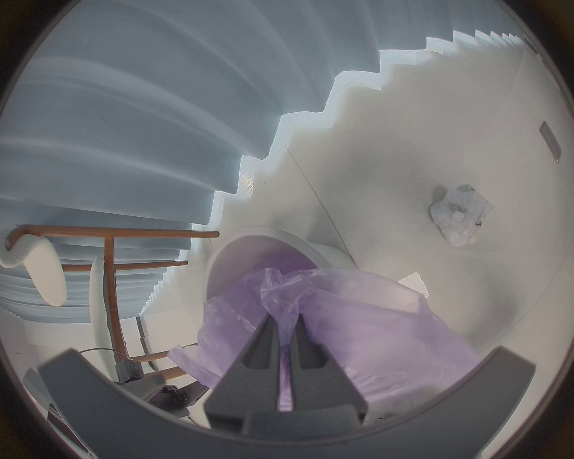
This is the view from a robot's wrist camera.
Of the spot at pixel (296,197) and the spot at pixel (376,269), the one farther from the camera is the spot at pixel (296,197).
Measured point to point, the spot at pixel (246,197) and the spot at pixel (408,152) are 483 millimetres apart.
Seen from the camera, of the spot at pixel (215,114) and the spot at pixel (246,197) the further one is the spot at pixel (246,197).
